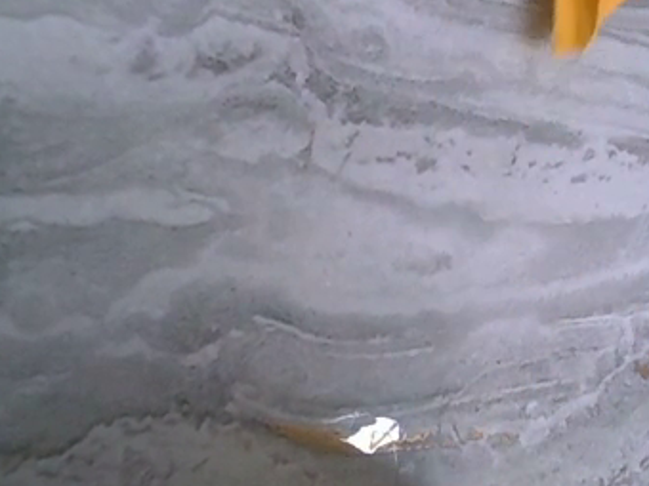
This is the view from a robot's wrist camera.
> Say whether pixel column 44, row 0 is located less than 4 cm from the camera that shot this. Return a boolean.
false
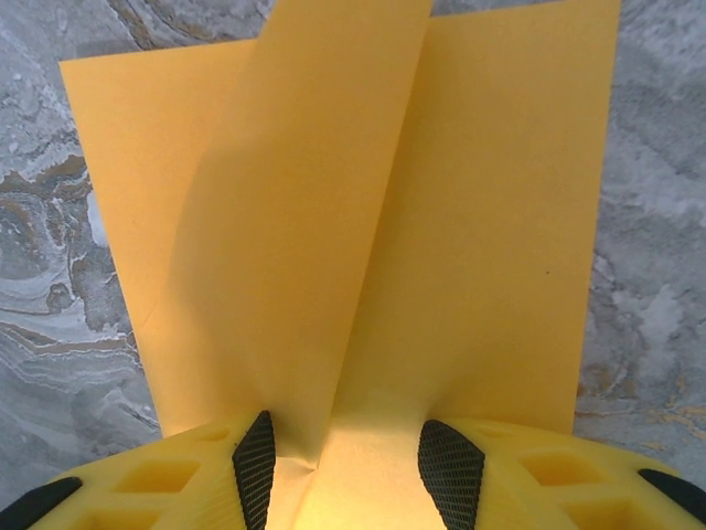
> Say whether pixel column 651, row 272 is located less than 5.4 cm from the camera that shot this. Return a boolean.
false
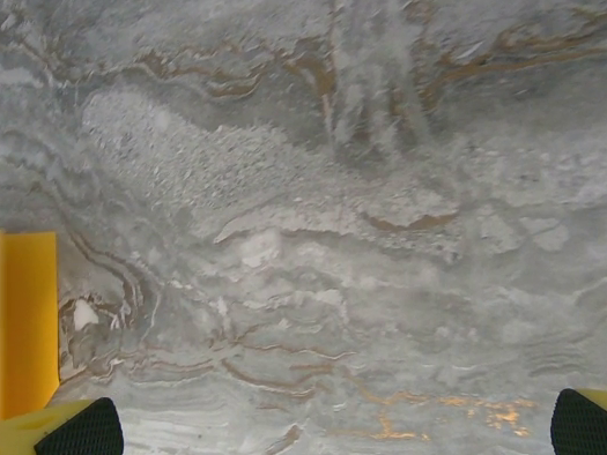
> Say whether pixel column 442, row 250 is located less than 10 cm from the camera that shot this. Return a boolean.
false
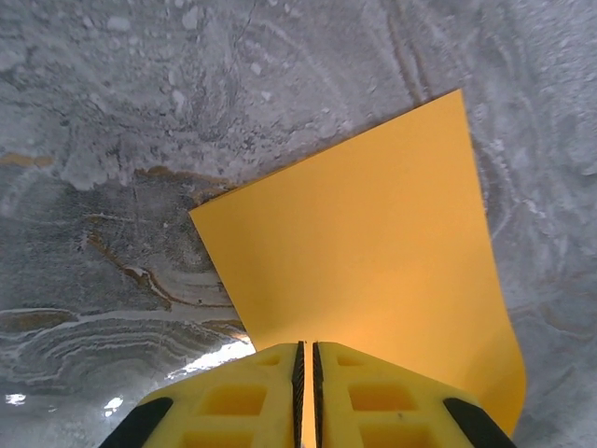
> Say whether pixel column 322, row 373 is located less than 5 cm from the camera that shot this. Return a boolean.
false
